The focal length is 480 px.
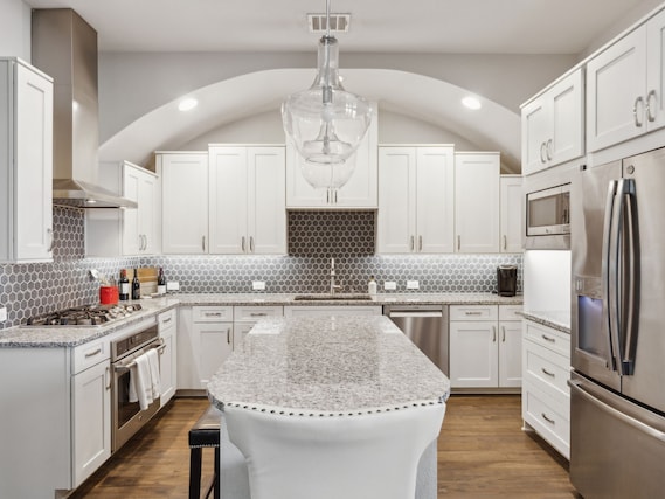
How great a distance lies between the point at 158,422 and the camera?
3882mm

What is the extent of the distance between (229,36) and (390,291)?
289 cm

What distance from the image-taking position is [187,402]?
4.37m

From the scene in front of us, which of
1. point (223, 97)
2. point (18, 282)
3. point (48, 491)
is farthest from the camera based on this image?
point (223, 97)

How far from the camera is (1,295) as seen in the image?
2.87 meters

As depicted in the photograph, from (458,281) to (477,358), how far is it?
917 mm

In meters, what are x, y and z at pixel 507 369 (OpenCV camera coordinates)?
(1.66, 1.14, 4.52)

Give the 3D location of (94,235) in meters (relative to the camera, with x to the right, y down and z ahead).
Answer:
(-1.94, -0.11, 3.87)

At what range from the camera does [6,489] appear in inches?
99.4

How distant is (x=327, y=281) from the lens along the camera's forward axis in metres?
5.09

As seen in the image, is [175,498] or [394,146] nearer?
[175,498]

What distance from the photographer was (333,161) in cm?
221

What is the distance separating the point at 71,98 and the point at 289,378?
272 cm

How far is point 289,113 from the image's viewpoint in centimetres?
208

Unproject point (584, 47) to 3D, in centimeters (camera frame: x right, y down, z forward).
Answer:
(207, -166, 393)

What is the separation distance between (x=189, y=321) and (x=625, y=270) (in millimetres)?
3571

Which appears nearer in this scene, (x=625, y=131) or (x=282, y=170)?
(x=625, y=131)

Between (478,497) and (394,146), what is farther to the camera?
(394,146)

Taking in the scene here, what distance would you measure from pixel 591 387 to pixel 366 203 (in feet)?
9.01

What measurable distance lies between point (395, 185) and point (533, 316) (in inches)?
75.7

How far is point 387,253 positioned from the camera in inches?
188

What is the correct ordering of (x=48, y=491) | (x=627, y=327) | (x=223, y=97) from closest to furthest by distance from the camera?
(x=627, y=327)
(x=48, y=491)
(x=223, y=97)

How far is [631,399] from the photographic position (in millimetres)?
2122
